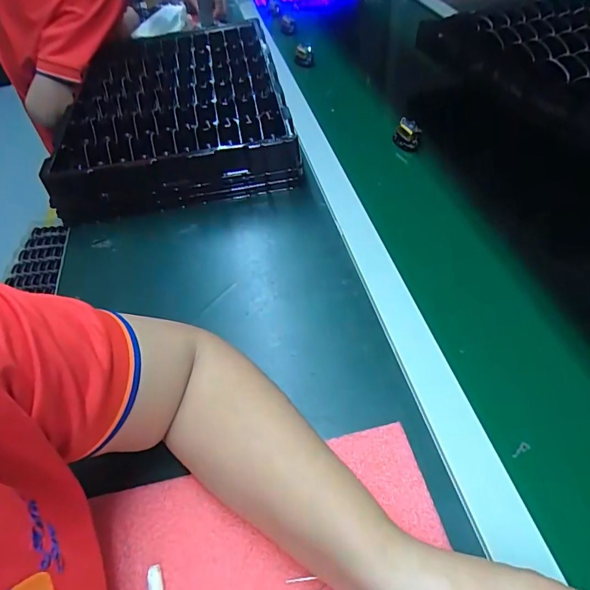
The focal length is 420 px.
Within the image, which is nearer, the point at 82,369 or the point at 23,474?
the point at 23,474

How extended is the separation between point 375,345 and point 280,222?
0.776 ft

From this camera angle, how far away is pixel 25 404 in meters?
0.206

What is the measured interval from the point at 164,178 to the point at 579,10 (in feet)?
2.575

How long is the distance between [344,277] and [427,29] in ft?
2.234

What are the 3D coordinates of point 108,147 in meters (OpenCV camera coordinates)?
(-0.265, -0.210, 0.602)

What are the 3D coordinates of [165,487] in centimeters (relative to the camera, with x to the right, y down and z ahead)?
(-10.2, 15.2, 33.3)

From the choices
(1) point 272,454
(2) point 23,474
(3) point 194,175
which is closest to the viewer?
(2) point 23,474

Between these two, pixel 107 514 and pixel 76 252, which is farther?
pixel 76 252

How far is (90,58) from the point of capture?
0.766 meters

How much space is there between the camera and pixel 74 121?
2.097 feet

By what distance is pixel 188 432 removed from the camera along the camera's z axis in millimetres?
319

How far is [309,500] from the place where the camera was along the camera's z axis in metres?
0.252

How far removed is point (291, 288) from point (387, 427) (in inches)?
7.36

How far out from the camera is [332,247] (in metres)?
0.506

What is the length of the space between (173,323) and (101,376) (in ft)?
0.303

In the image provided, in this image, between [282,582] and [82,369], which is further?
[282,582]

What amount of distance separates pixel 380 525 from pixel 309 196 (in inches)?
16.93

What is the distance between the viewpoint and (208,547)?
0.993ft

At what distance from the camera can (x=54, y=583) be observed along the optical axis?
0.671 feet

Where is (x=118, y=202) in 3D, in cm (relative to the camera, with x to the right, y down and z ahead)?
(-23.3, -12.2, 55.9)

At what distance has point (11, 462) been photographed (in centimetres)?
20.9

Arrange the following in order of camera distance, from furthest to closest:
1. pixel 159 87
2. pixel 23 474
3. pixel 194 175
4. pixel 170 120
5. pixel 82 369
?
pixel 159 87 → pixel 170 120 → pixel 194 175 → pixel 82 369 → pixel 23 474
